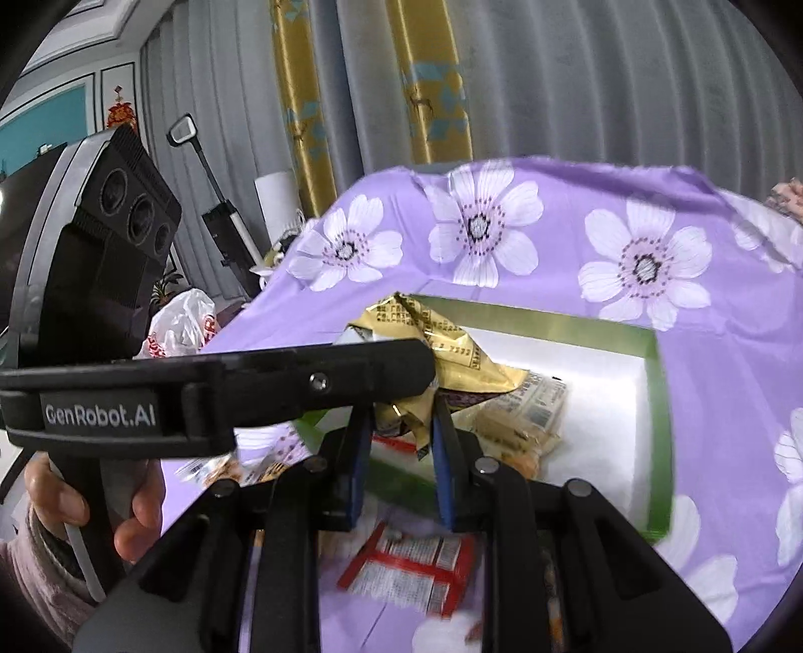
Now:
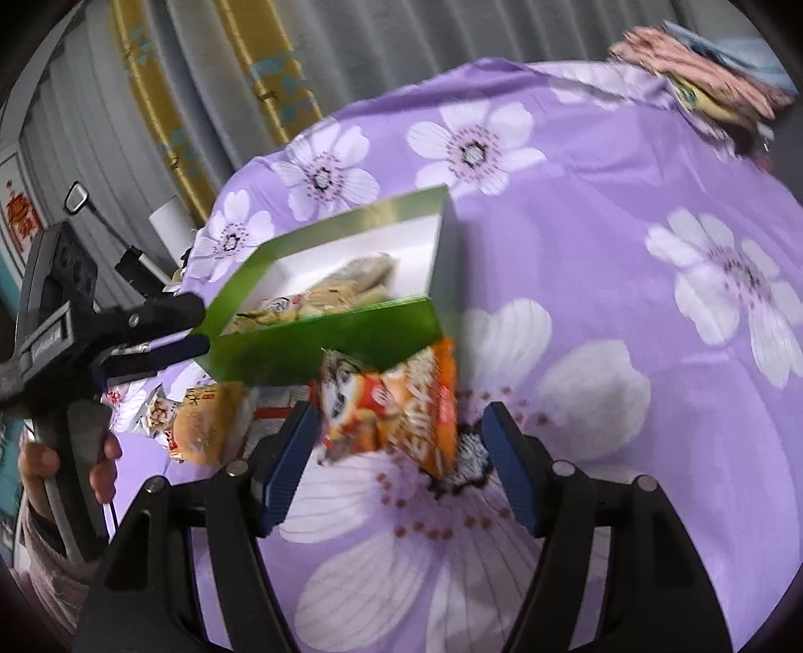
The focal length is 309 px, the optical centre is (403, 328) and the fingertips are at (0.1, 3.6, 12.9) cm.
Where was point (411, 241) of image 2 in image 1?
[592, 371]
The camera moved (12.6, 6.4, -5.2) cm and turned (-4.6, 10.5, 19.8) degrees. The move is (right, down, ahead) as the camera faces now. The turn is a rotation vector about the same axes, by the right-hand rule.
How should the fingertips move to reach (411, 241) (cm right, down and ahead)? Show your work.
Match in image 1: (592, 371)
Lens distortion: too large to triangulate
Depth ≈ 35.9 cm
Right of the camera ≈ 0.9 cm
Down from the camera ≈ -10.3 cm
Offset = (right, down, depth) - fingertips = (0.9, -10.3, 35.9) - (0.1, 3.6, 12.9) = (0.8, -13.9, 23.0) cm
Between the fingers? no
